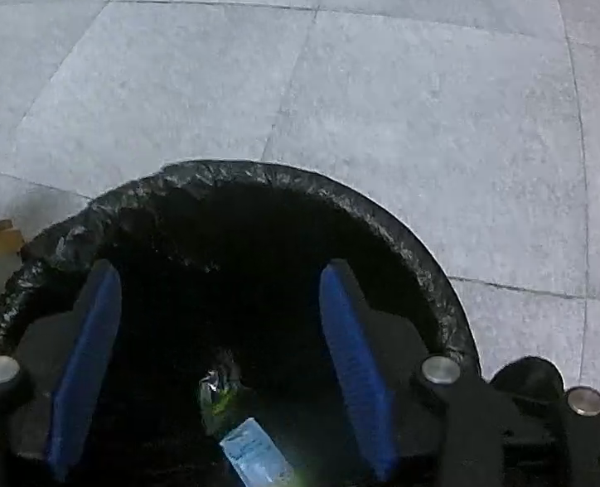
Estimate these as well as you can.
Tell me the distance from the viewpoint to the surface at (255, 358). Roughly is fine. Answer: 48 centimetres
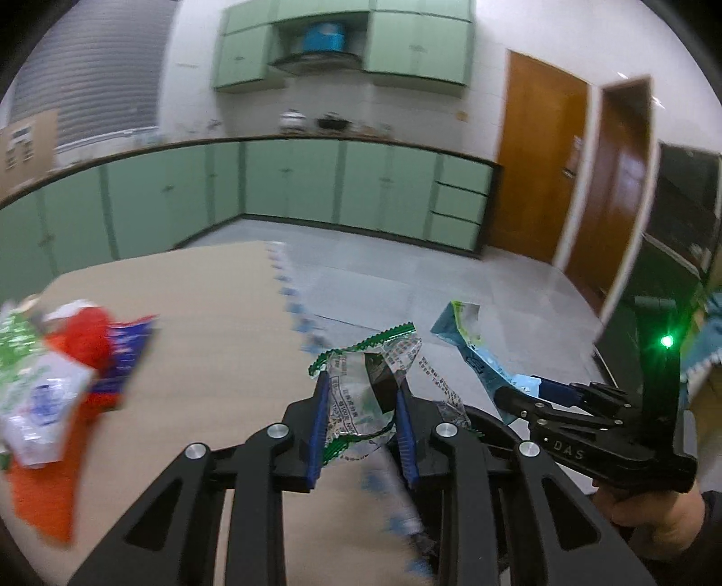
Tell me the distance from the viewpoint to the surface at (212, 230). Roughly is fine. Answer: 197 centimetres
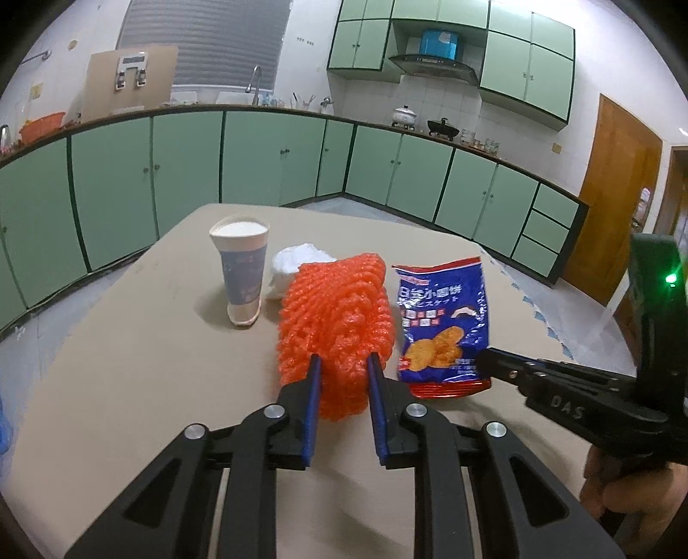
Tell me the distance from the viewpoint to the surface at (334, 179). Roughly is fine. Answer: 224 centimetres
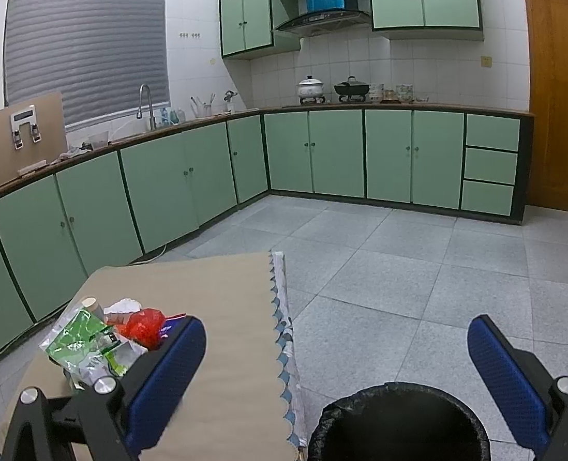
Tell me the distance from the viewpoint to the surface at (224, 375). Roughly is fine. Answer: 44 centimetres
